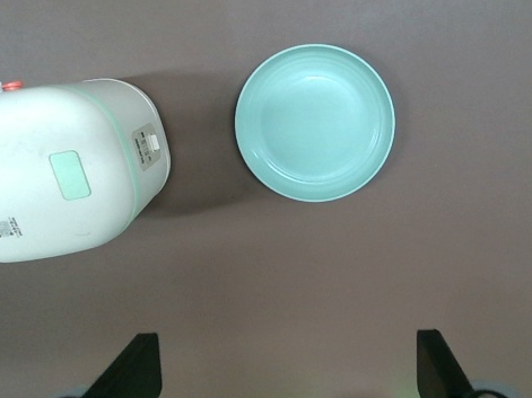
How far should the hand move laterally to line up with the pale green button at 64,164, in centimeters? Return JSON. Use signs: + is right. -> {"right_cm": -22.0}
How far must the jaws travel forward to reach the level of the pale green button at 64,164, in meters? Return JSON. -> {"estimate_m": 0.238}
